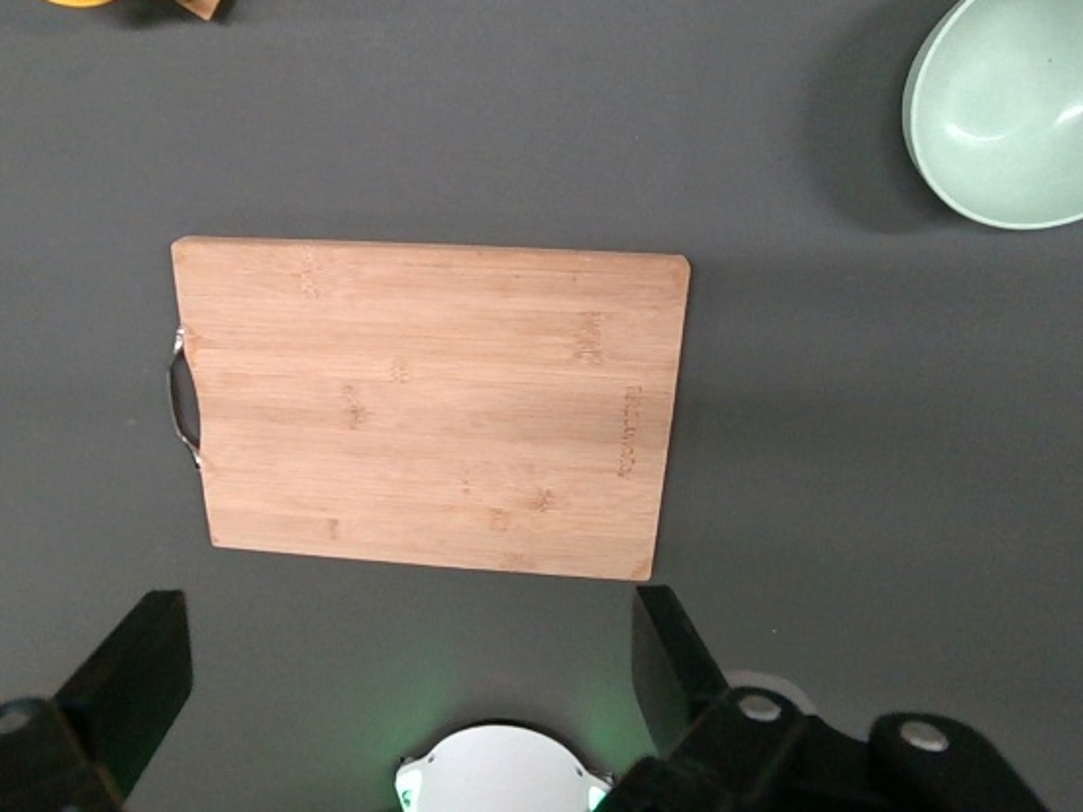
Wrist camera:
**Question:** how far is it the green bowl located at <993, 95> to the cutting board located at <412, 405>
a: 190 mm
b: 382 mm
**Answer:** b

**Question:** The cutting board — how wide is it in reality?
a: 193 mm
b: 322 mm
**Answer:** b

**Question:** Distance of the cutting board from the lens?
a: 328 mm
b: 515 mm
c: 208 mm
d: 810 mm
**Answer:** b

